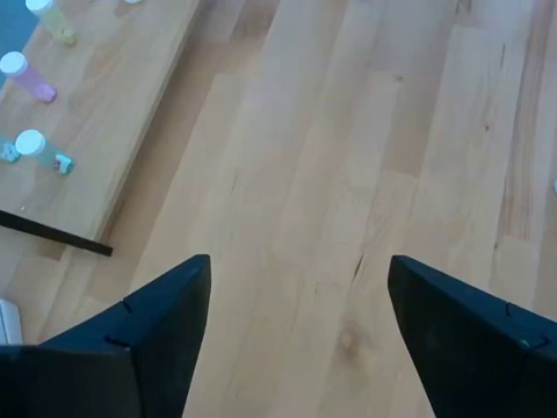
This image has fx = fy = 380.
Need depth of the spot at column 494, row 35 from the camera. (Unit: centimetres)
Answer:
50.0
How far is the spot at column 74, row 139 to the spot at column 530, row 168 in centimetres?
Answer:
53.2
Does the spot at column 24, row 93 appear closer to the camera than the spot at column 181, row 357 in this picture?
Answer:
No
